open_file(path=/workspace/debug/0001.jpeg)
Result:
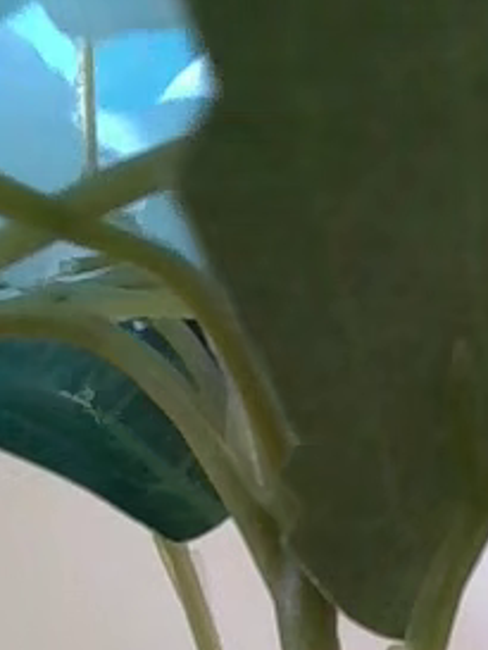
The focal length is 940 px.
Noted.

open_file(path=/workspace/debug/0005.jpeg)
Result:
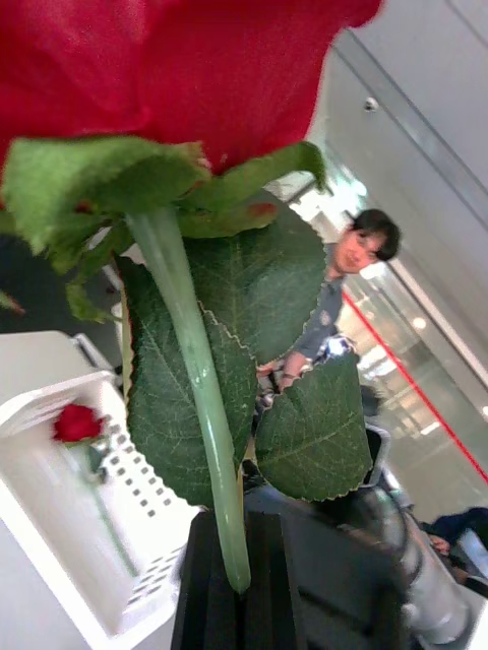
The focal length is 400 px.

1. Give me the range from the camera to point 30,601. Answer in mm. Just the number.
507
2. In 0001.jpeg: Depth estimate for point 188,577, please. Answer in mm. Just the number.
349
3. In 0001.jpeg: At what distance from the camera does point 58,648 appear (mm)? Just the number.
346
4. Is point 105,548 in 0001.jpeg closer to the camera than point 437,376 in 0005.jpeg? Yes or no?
Yes.
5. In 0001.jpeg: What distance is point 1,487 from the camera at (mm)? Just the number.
355
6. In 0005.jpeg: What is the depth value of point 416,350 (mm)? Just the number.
5580
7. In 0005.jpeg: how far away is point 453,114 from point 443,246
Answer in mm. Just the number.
1542
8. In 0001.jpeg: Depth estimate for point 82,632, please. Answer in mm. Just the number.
347
